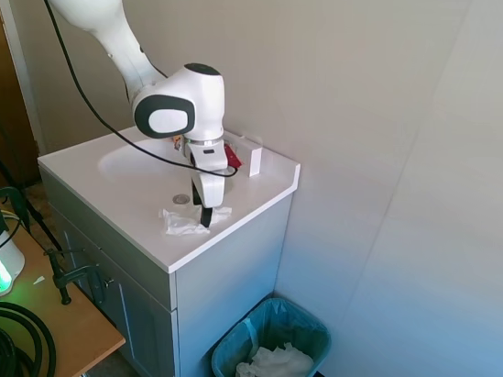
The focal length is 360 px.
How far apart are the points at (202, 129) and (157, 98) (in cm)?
10.8
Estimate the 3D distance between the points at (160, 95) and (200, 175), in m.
0.164
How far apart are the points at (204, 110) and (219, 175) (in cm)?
12.6
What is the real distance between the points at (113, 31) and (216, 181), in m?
0.325
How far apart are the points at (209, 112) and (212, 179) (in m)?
0.126
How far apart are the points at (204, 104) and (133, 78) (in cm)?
16.7
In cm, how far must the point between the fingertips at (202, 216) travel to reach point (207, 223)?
5.1
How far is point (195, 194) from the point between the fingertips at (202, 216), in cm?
5.4
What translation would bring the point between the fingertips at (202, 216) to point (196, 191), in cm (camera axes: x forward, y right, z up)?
0.4, -1.3, 5.9
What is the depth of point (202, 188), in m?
0.699
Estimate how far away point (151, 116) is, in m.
0.637
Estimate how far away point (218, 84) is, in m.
0.656
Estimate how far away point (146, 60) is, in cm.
70.5
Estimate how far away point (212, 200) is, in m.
0.716
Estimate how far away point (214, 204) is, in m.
0.722
